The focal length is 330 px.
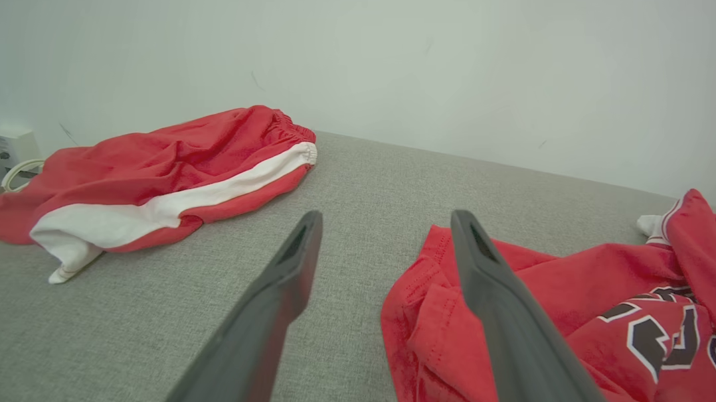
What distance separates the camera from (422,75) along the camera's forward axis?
0.561m

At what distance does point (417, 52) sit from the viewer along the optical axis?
1.785ft

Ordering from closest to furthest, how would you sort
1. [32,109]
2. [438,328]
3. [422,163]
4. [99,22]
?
[438,328]
[422,163]
[99,22]
[32,109]

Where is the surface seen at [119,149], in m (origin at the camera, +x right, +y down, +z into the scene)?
(-0.208, -0.045, 0.292)

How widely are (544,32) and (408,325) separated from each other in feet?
1.789

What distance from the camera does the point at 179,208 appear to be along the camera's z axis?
0.248 metres

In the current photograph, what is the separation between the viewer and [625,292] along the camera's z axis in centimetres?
22.6

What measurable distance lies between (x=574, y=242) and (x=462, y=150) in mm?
354

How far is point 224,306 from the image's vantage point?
208 mm

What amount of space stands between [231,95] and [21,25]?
1.407ft

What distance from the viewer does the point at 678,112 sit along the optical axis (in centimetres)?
52.5

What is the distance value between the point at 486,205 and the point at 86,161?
358mm

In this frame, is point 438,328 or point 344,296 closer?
point 438,328

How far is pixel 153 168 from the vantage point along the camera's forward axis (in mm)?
261

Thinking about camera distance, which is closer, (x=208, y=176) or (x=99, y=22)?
(x=208, y=176)

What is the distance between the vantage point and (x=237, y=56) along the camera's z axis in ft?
1.933

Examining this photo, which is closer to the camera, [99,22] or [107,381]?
[107,381]

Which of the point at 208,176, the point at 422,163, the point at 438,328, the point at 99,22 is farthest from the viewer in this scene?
the point at 99,22

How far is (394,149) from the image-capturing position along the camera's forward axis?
1.423 ft

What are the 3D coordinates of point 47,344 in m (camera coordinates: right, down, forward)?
(-0.170, 0.079, 0.183)

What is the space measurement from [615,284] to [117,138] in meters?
0.428

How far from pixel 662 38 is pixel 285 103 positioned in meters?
0.660

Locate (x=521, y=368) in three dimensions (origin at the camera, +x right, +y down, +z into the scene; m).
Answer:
(0.031, 0.032, 0.061)
